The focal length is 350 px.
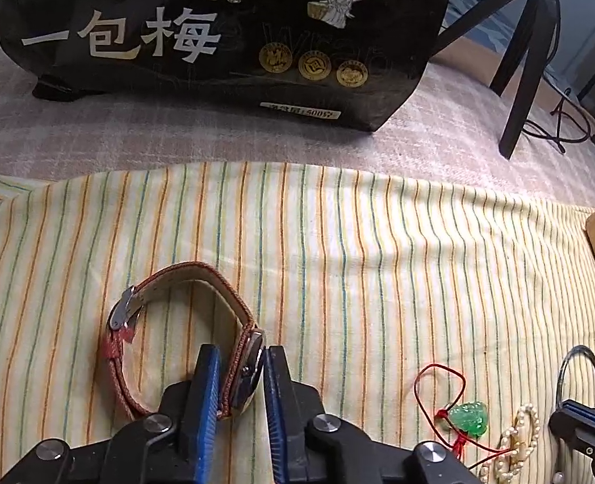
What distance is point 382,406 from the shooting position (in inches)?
5.29

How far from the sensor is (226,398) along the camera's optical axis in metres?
0.11

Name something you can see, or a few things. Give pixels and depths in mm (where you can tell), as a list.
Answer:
- black snack bag (227, 11): 140 mm
- tripod (528, 40)
- brown-strapped watch (181, 272): 128 mm

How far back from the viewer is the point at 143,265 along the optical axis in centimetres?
13.3

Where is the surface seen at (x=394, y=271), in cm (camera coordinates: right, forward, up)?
(4.7, 16.4, -1.4)

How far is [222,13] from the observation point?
14.1 cm

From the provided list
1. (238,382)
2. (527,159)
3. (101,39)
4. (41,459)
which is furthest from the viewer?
(527,159)

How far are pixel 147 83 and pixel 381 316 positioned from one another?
170 millimetres

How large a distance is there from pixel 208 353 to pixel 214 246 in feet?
0.17

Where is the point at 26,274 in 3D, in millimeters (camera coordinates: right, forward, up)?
(-112, 114, -12)

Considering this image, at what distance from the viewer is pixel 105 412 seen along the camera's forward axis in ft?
0.34

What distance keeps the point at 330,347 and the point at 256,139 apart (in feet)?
0.37

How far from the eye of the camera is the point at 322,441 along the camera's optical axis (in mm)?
68

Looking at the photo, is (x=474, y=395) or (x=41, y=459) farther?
(x=474, y=395)

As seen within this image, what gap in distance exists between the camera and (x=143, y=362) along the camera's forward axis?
0.12 meters

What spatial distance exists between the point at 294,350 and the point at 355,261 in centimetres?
5.1

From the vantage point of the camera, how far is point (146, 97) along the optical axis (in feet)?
0.59

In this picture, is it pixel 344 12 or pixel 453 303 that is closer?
pixel 344 12
